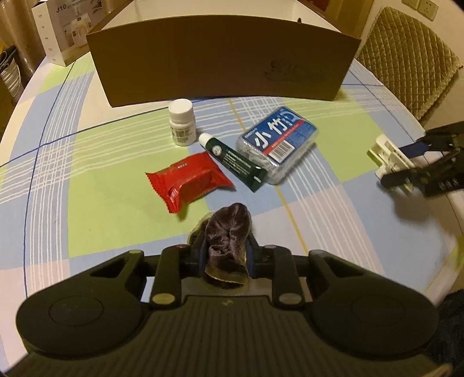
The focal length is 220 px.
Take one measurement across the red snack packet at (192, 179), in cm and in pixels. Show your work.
Actual size ~ 6.0 cm
Opposite edges: (158, 195), (218, 167)
Size in the image = sqrt((218 - 158)**2 + (195 - 167)**2) = 66 px
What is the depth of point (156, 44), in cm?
19.4
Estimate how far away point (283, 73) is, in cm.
25.1
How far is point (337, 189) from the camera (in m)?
0.21
